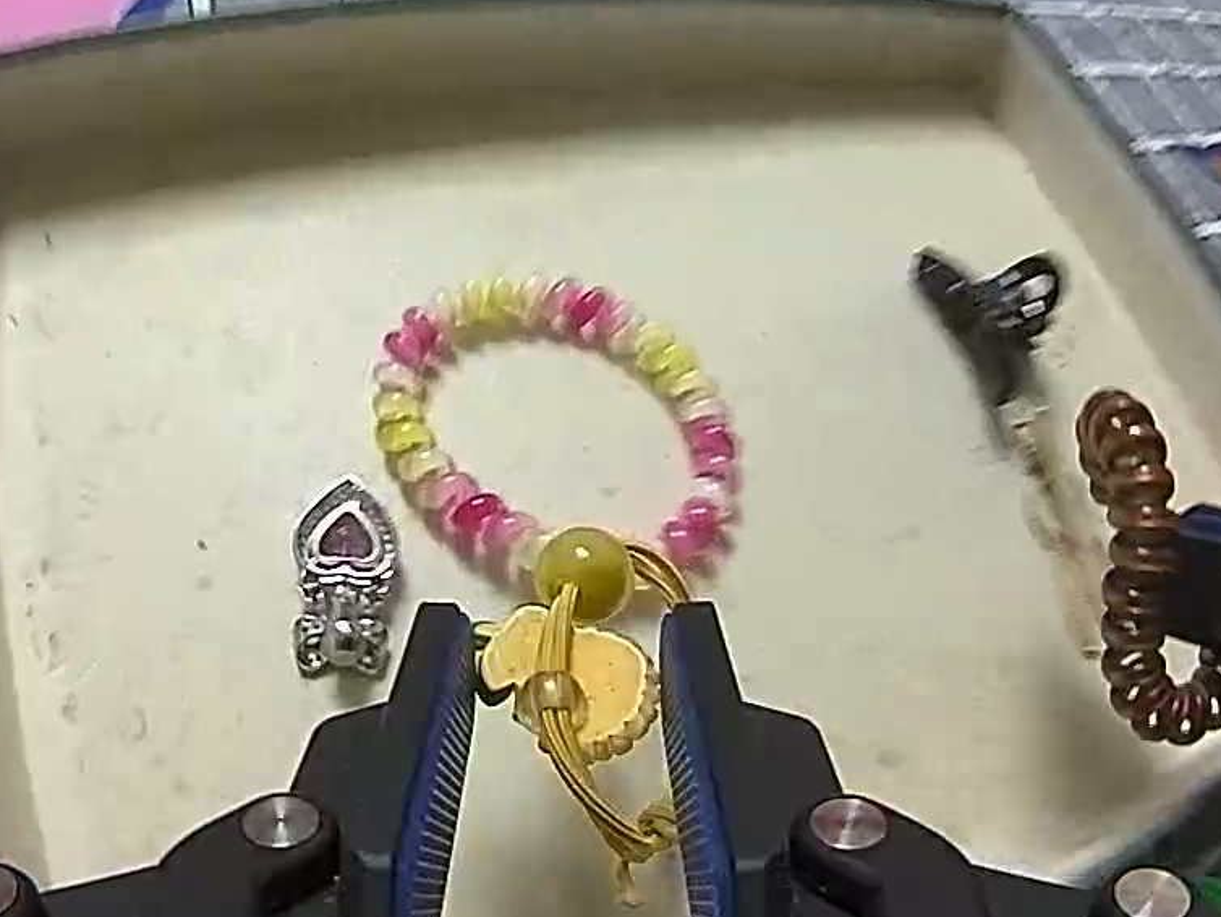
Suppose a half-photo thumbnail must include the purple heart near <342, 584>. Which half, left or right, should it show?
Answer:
left
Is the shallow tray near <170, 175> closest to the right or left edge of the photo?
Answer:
left
